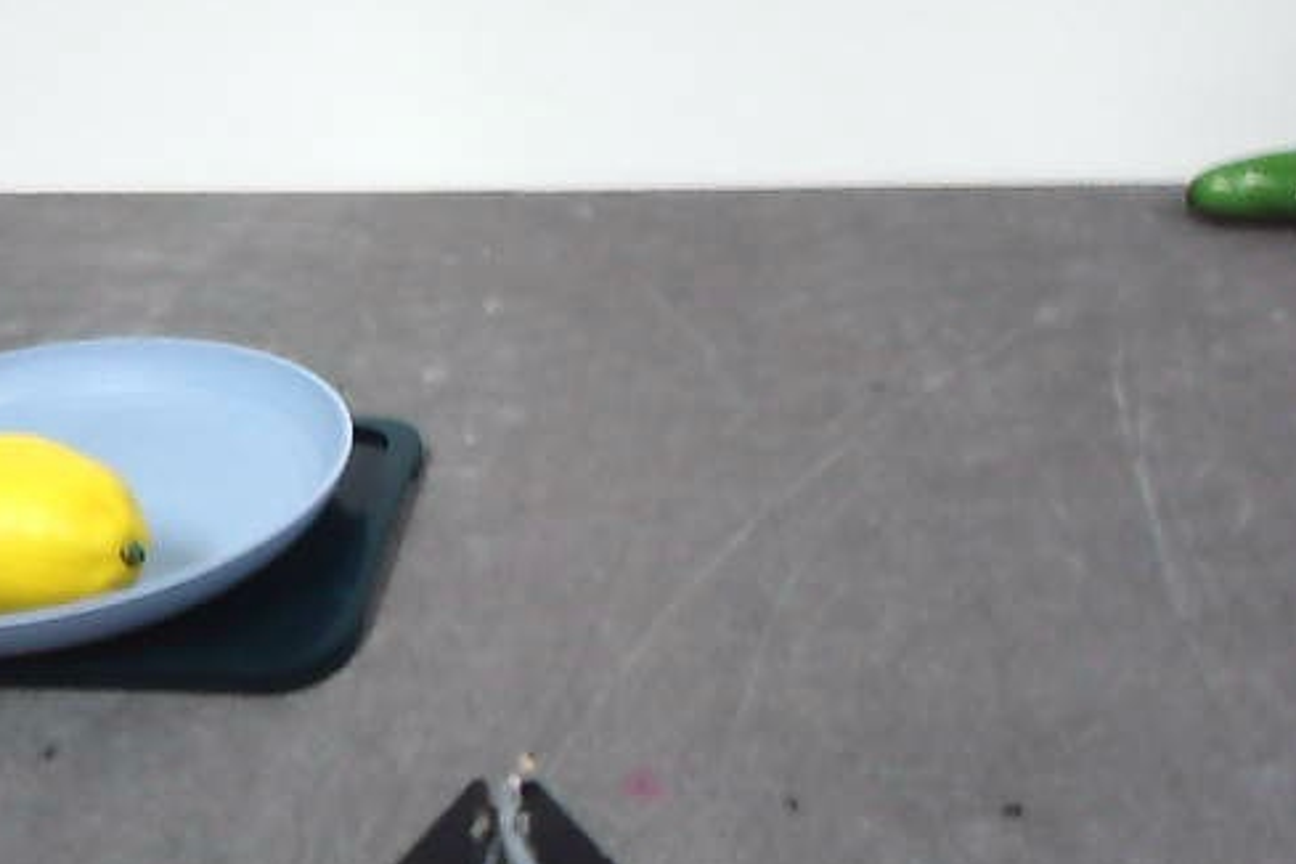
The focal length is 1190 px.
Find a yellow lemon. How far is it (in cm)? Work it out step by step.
Location: (17, 523)
Endpoints: (0, 434), (25, 610)
Size in pixels = sqrt((25 - 0)^2 + (610 - 434)^2) = 178 px
Physical size ≈ 5.3 cm
Depth = focal length * physical size / size in pixels = 1190 * 5.3 / 178 = 35.4 cm
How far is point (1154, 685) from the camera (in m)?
0.331
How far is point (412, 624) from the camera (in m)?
0.370
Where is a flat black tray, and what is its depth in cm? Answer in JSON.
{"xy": [329, 597], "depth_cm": 37.2}
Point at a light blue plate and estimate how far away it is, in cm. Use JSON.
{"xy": [231, 428], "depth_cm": 45.0}
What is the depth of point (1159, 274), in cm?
58.7
